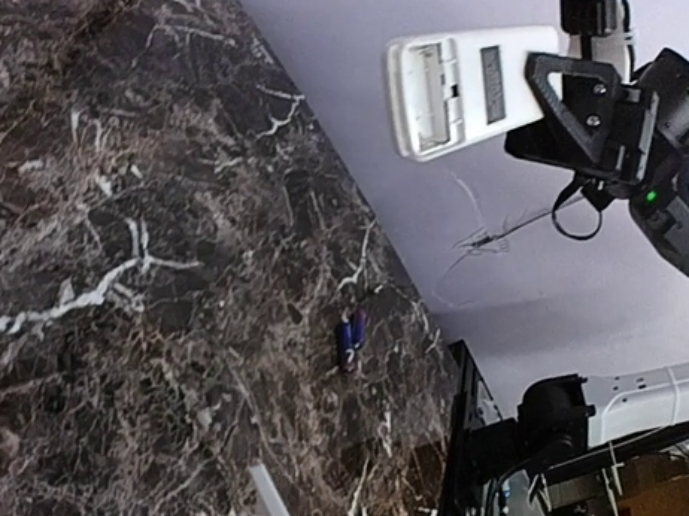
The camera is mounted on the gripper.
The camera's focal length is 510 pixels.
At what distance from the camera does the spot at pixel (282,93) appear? Roughly 55.3 cm from the viewpoint.
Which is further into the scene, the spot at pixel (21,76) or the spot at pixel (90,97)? The spot at pixel (90,97), I'd say.
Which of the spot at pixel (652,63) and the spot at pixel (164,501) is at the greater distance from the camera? The more distant is the spot at pixel (652,63).
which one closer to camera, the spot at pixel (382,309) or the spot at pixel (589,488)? Closer: the spot at pixel (382,309)
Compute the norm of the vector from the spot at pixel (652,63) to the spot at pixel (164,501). It's about 43.4 cm.
